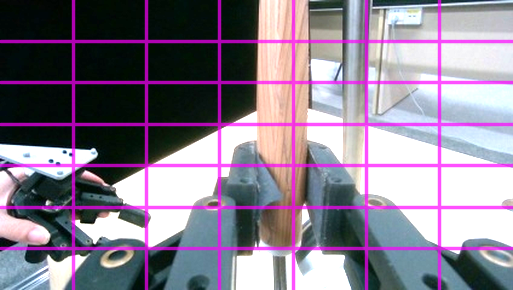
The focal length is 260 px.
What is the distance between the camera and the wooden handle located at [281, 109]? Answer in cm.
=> 8.9
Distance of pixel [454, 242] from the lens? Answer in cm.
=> 33.3
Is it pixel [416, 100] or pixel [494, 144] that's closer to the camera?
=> pixel [494, 144]
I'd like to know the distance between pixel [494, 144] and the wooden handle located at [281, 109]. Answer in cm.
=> 232.8
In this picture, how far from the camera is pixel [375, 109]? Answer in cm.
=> 212.4
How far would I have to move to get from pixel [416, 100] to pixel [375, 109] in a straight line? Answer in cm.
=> 60.0
